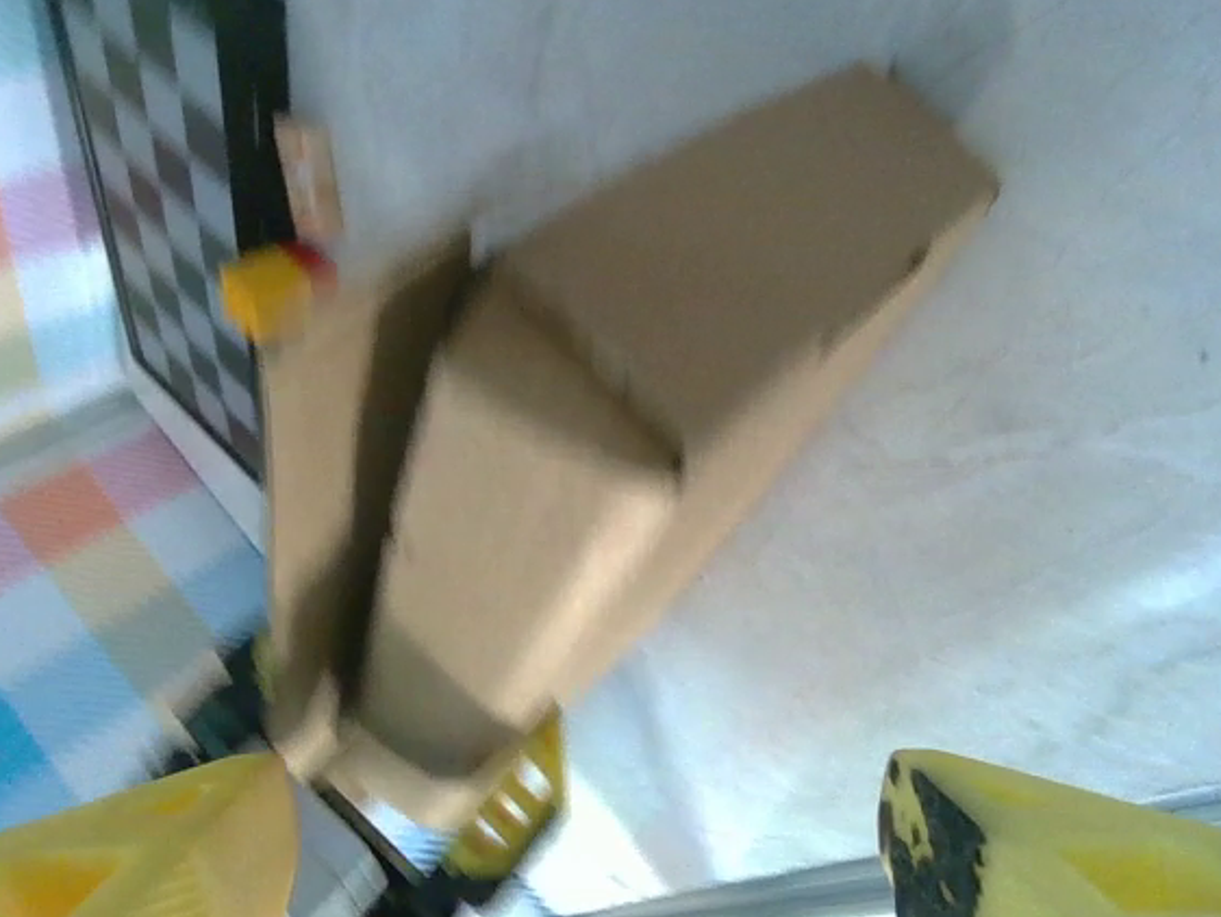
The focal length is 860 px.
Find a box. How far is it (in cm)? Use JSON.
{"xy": [713, 320], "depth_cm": 16.3}
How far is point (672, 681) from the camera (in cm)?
48.2
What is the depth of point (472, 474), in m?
0.162
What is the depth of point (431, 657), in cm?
22.6
